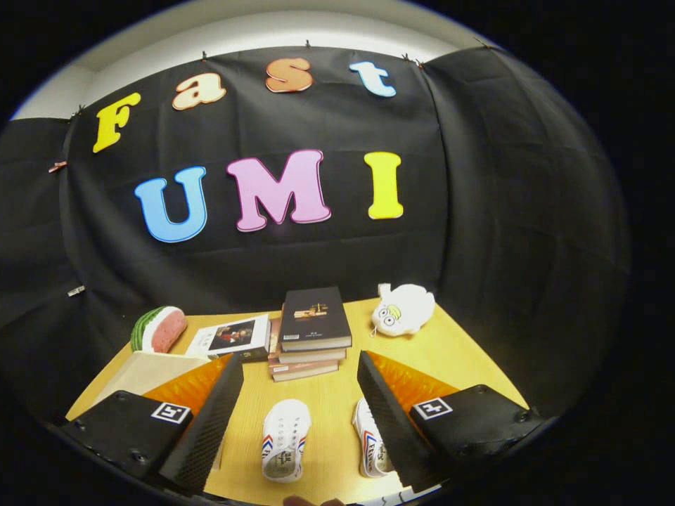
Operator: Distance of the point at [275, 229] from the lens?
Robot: The point at [275, 229] sits 34.9 inches from the camera.
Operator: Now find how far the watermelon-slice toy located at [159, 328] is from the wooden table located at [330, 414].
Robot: The wooden table located at [330, 414] and the watermelon-slice toy located at [159, 328] are 23.5 inches apart.
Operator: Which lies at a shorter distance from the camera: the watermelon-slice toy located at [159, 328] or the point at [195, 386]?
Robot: Comparing the watermelon-slice toy located at [159, 328] with the point at [195, 386], the nearer to the camera is the point at [195, 386].
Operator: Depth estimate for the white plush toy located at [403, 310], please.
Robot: The camera sees the white plush toy located at [403, 310] at a depth of 25.1 inches.
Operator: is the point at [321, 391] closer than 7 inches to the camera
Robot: no
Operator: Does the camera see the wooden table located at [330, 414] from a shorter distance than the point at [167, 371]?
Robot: no
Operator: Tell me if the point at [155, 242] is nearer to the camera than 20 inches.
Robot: no
